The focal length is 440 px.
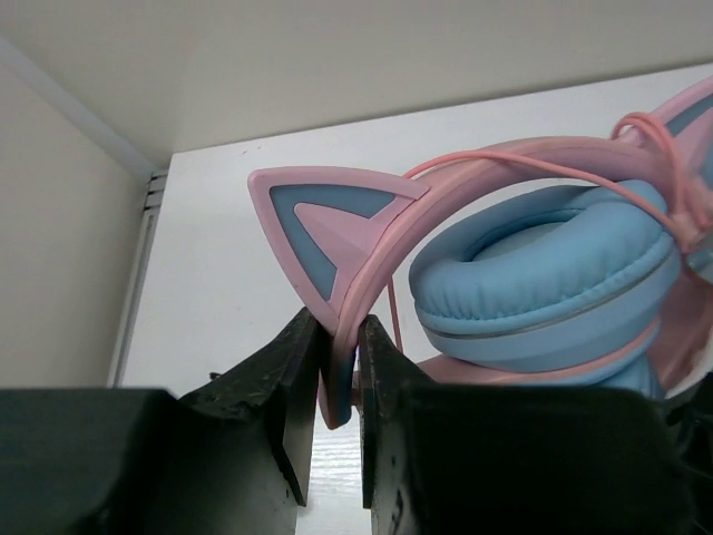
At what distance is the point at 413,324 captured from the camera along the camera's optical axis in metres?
0.51

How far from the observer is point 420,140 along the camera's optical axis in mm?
615

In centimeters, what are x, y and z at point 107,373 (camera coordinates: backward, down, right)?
(-61.9, 14.6, -35.5)

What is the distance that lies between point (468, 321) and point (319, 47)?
50.4 centimetres

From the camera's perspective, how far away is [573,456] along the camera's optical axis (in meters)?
0.03

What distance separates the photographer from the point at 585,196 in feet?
0.47

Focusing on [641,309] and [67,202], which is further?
[67,202]

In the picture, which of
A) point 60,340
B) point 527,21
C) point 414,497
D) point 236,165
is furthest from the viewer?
point 236,165

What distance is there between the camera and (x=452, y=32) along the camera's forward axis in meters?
0.52

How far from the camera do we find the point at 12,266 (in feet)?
1.67

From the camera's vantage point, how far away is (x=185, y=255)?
0.63 metres

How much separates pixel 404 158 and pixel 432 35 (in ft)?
0.51

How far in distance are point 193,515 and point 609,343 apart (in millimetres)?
132

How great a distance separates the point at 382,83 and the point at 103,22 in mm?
347

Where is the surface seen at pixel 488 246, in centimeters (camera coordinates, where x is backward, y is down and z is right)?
(-15.4, -0.9, 4.6)

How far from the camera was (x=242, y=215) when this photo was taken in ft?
2.08

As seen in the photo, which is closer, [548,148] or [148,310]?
[548,148]

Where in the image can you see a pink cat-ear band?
[334,224]
